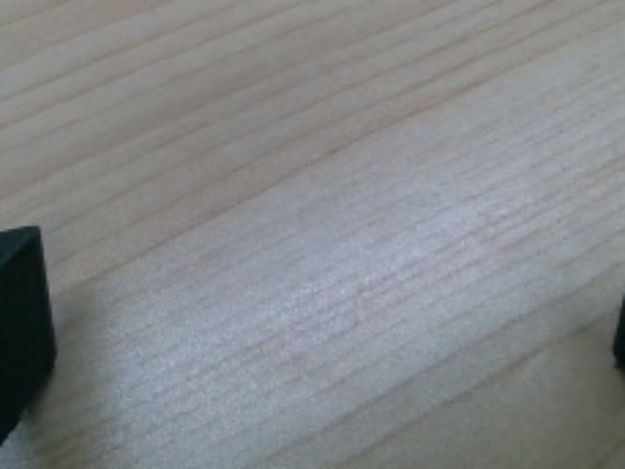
Q: Give me the depth of the wooden table at 263,91. Measure in centimetres. A rough figure will do. Digits only.
A: 16
Q: Is the point at 402,415 less than 30 centimetres from the camera?
A: yep
Q: I'd like to know the distance between the wooden table at 263,91 and the point at 113,113. Measure in centimetres. A rough figure will do. Digits only.
A: 4
